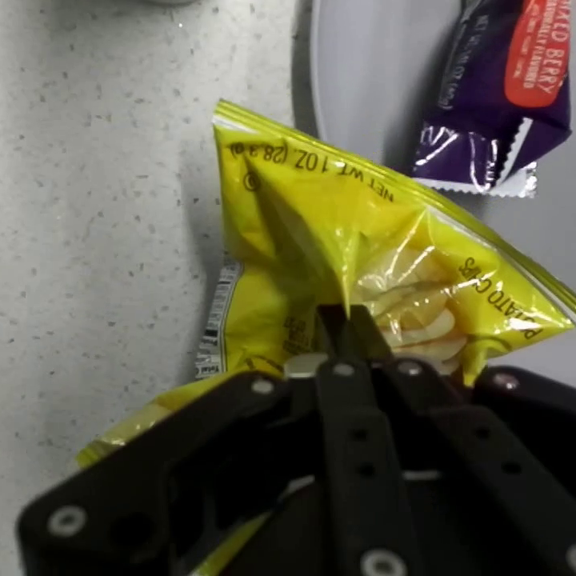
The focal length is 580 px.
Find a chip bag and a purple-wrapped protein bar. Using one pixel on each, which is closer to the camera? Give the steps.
Chip bag: pixel (347, 237), depth ≈ 15.9 cm
Purple-wrapped protein bar: pixel (497, 118), depth ≈ 18.9 cm
Comparison: 15.9 < 18.9
Closer: chip bag
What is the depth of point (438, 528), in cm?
8.4
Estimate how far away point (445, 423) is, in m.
0.099
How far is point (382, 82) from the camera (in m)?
0.215
